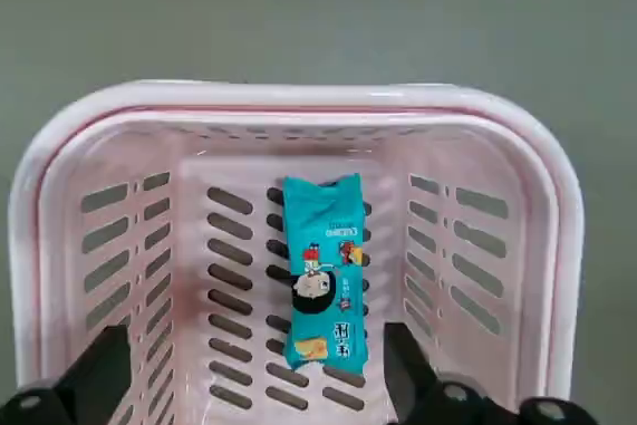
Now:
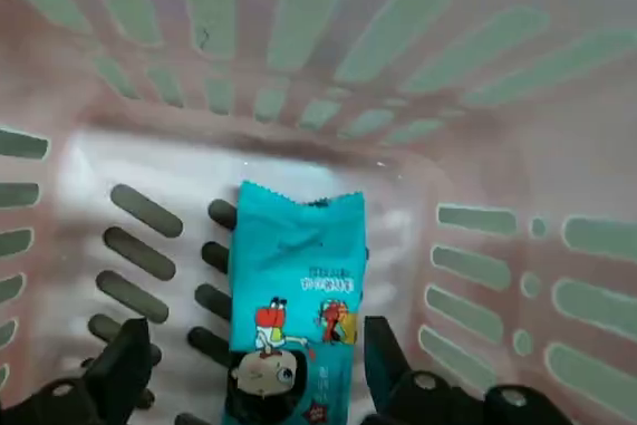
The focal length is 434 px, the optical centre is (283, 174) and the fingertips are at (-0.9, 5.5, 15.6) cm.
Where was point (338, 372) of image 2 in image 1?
[354, 280]
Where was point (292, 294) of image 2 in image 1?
[321, 240]
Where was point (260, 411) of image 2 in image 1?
[312, 305]
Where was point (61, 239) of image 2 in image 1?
[185, 223]
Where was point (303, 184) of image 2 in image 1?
[322, 170]
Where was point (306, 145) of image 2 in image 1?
[319, 147]
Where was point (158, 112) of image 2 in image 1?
[227, 142]
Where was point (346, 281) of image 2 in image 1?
[352, 229]
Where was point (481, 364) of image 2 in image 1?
[431, 268]
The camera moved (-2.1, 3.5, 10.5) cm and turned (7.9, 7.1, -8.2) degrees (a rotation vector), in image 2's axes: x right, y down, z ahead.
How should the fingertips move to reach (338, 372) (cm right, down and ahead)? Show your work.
Same point in image 1: (354, 280)
Lens distortion: small
With the camera's turn undone = (354, 280) rotated by (-7.9, -7.1, 8.2) degrees = (281, 350)
Parallax in x = 281 − 338 = -57 px
Pixels from centre = 281 − 283 = -2 px
Depth = (focal length × move right − pixels from centre × move ahead) ÷ parallax = (434 × (-2.1) − (-2) × 10.5) ÷ (-57) = (-911.4 − (-21)) ÷ (-57) = -890.4 ÷ (-57) = 15.6 cm
Right of the camera = (x − centre x) × depth ÷ focal length = (338 − 283) × 15.6 ÷ 434 = 2.0 cm
Down from the camera = (y − centre y) × depth ÷ focal length = (372 − 174) × 15.6 ÷ 434 = 7.1 cm
Offset = (right, down, depth) − fingertips = (2.0, 7.1, 15.6) − (-0.9, 5.5, 15.6) = (2.9, 1.6, 0.0) cm
Between the fingers? maybe
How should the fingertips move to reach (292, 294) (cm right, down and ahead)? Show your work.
Same point in image 1: (321, 240)
Lens distortion: small
With the camera's turn undone = (321, 240) rotated by (-7.9, -7.1, 8.2) degrees = (253, 304)
Parallax in x = 253 − 292 = -39 px
Pixels from centre = 253 − 283 = -30 px
Depth = (focal length × move right − pixels from centre × move ahead) ÷ parallax = (434 × (-2.1) − (-30) × 10.5) ÷ (-39) = (-911.4 − (-315)) ÷ (-39) = -596.4 ÷ (-39) = 15.3 cm
Right of the camera = (x − centre x) × depth ÷ focal length = (292 − 283) × 15.3 ÷ 434 = 0.3 cm
Down from the camera = (y − centre y) × depth ÷ focal length = (294 − 174) × 15.3 ÷ 434 = 4.2 cm
Offset = (right, down, depth) − fingertips = (0.3, 4.2, 15.3) − (-0.9, 5.5, 15.6) = (1.2, -1.3, -0.3) cm
Between the fingers? maybe
